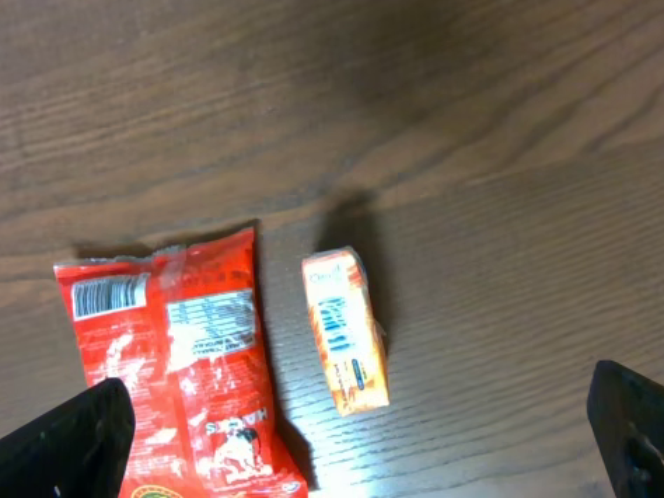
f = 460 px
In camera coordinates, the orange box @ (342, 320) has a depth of 208 mm.
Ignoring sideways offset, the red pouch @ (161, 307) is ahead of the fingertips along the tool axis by 125 mm.
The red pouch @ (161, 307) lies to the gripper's left.
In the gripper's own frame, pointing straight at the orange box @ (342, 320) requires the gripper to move down.
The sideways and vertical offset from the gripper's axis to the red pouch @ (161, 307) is 96 mm to the left and 55 mm down.
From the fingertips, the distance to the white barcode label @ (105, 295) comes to 189 mm.
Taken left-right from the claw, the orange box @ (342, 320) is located 4 mm to the left.
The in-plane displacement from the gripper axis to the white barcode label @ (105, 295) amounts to 127 mm to the left and 51 mm down.
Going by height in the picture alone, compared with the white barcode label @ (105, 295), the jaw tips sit lower.
